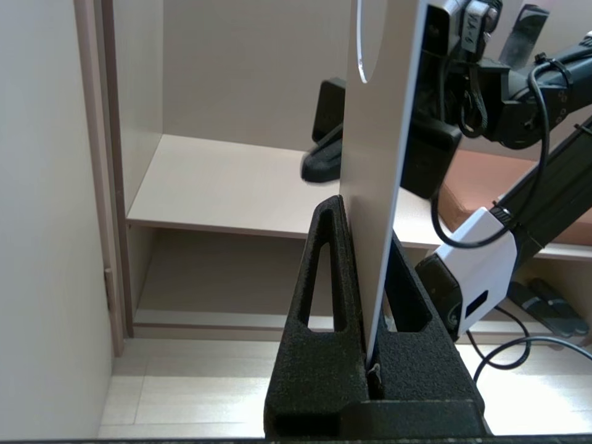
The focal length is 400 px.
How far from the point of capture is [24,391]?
525mm

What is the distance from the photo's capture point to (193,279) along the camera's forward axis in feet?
3.989

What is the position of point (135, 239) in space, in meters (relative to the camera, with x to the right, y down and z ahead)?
(-0.395, 0.043, 1.009)

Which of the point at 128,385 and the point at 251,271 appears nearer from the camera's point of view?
the point at 128,385

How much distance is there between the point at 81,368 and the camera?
758 millimetres

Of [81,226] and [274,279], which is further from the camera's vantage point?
[274,279]

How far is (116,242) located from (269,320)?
1.541ft

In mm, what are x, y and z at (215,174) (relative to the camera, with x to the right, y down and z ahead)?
(-218, -131, 1112)

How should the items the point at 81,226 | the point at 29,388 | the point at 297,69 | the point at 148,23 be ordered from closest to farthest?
the point at 29,388
the point at 81,226
the point at 148,23
the point at 297,69

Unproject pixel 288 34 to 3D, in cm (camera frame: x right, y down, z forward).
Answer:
(-2.0, -52.6, 112.8)

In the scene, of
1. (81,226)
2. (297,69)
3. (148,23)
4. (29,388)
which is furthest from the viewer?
(297,69)

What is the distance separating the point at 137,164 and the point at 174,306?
0.409 m

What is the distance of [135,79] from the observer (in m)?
0.870

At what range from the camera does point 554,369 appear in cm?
126.8

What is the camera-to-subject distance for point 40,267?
1.837 ft

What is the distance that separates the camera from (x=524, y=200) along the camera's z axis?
17.86 inches

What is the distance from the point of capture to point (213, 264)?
1.282 m

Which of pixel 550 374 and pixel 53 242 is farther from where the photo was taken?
pixel 550 374

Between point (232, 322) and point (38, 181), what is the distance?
68.8cm

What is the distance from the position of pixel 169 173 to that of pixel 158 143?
0.171 m

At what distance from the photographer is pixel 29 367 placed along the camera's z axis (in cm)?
54.2

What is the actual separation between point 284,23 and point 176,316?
2.811 feet

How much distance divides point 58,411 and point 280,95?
95.2 cm
